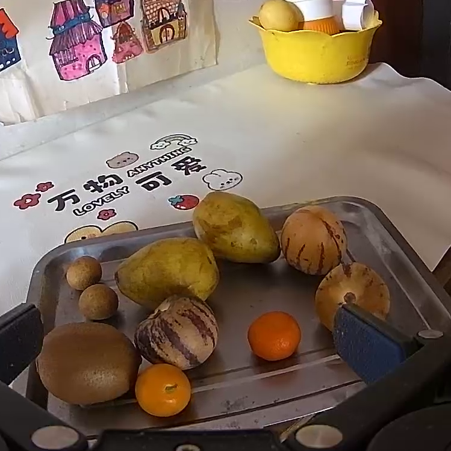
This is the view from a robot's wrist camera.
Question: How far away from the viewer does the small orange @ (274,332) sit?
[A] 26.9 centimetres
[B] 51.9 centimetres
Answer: A

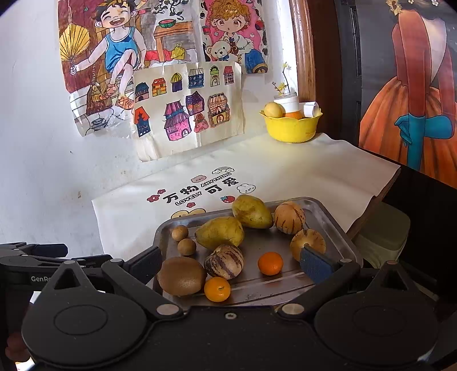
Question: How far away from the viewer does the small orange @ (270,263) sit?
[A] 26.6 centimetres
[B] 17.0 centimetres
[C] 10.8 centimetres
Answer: A

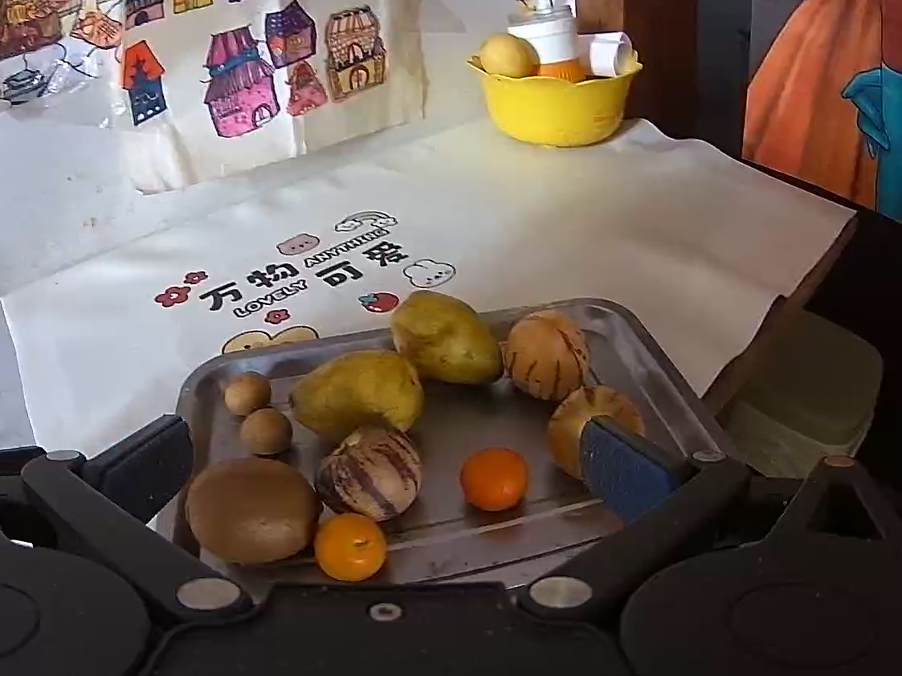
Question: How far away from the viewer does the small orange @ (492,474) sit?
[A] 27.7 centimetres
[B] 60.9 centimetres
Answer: A

